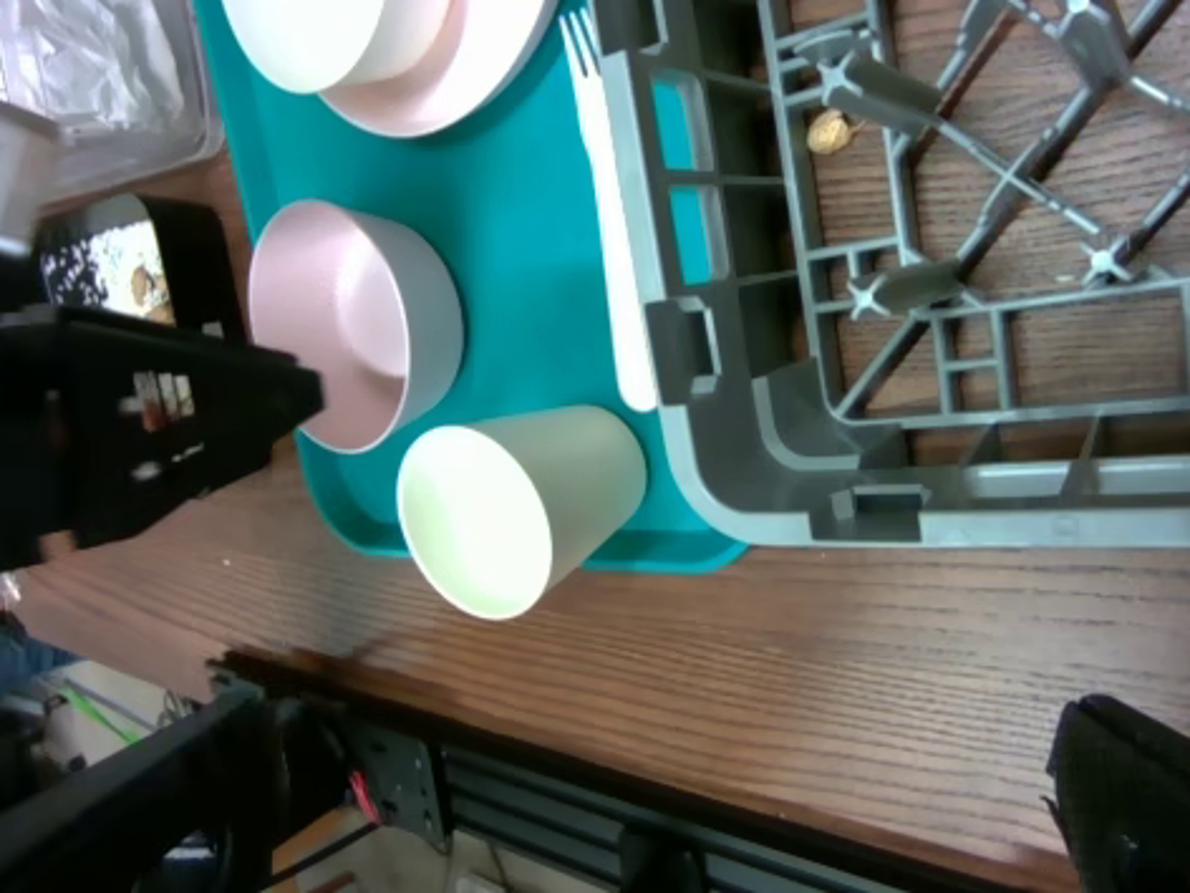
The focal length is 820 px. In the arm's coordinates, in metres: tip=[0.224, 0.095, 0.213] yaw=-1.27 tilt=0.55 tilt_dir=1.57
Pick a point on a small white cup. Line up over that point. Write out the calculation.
Small white cup: pixel (520, 488)
Spot straight below the gripper: (990, 396)
Gap right in the picture: about -0.144 m
Gap up in the picture: about -0.038 m
Picture right, in the arm's axes = (cos(yaw), sin(yaw)) = (cos(-1.27), sin(-1.27)) = (0.296, -0.955)
Picture up, in the arm's axes = (-sin(yaw), cos(yaw)) = (0.955, 0.296)
Move = gap right * picture right + gap up * picture up = -0.144 * (0.296, -0.955) + (-0.038) * (0.955, 0.296) = (-0.079, 0.126) m
Target = tip + move = (0.224, 0.095) + (-0.079, 0.126) = (0.145, 0.221) m
Distance to move = sqrt((-0.079)^2 + 0.126^2) = 0.149 m
Lined up before moving (within 0.02 m)? 0.149 >= 0.02, so no
